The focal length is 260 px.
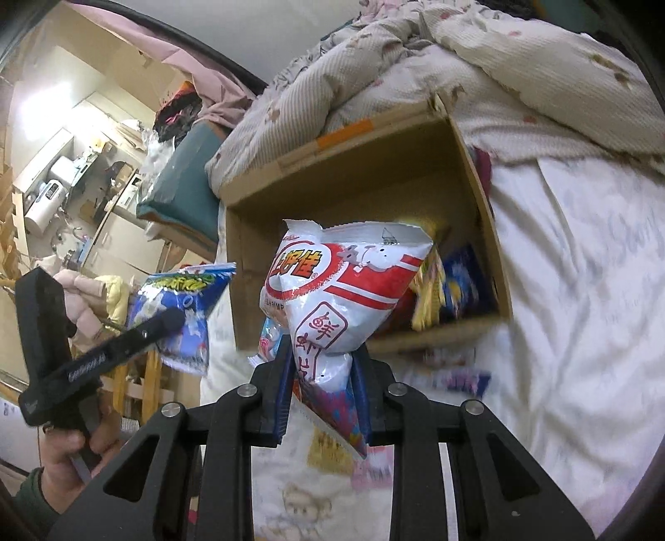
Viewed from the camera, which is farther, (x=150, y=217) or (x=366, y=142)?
(x=150, y=217)

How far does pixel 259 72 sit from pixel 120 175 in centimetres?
217.3

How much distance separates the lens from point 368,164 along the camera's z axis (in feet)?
0.82

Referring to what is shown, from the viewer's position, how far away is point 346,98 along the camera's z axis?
0.42 meters

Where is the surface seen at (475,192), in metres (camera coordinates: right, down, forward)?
(0.126, -0.069, 0.175)

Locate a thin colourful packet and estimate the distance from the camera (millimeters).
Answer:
(337, 420), 98 millimeters

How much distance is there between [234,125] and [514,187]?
0.97 meters

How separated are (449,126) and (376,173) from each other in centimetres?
10.3

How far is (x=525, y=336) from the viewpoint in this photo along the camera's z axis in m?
0.18

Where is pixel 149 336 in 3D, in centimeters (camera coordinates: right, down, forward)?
(-12.9, 4.4, 15.6)

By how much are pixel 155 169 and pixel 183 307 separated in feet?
2.86

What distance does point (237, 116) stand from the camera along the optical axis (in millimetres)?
844

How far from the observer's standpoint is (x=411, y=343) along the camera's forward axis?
181mm

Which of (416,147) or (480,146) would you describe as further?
(480,146)

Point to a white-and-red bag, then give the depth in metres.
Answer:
(340, 291), 0.099 metres

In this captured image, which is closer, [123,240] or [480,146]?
[480,146]

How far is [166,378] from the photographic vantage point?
54.78 inches

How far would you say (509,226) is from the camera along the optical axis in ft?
0.75

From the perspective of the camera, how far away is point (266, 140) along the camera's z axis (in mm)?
435

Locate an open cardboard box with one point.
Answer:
(353, 175)
